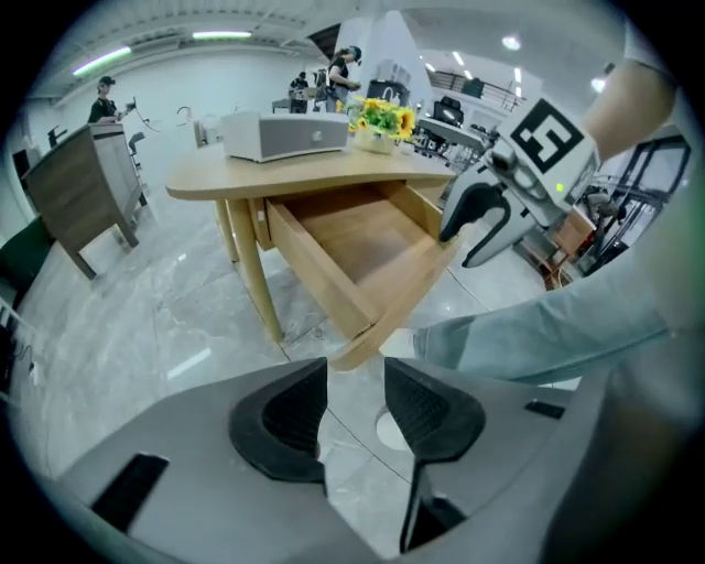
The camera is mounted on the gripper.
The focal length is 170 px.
**Question:** What's the 3D distance point (223, 160) to point (218, 171), in centimeters? Tell me briefly.
**Answer:** Around 8.0 centimetres, point to point.

**Question:** Tell me whether point (242, 152) is closer to the camera than point (218, 171).
**Answer:** no

**Question:** For this image, determine the depth of point (297, 349). Answer in centimeters. Tell me briefly.
**Answer:** 47.6 centimetres or so.

**Question:** 200 centimetres: is point (437, 288) farther than that from the camera?
**Answer:** no

**Question:** How much distance separates the camera from point (502, 289), in centimeters? Tell me briefly.
**Answer:** 88.8 centimetres, roughly.

**Question:** What's the z-distance of point (223, 160) from the camera, in centimeters? Tell me briefly.
**Answer:** That's 21.4 centimetres.

**Question:** Could you work out the distance between point (502, 289) and point (242, 152), in centimeters? Tell me briefly.
**Answer:** Around 137.2 centimetres, point to point.

**Question:** Need depth of point (404, 240) from the camera. Answer in centimeters. Tell me briefly.
**Answer:** About 35.2 centimetres from the camera.

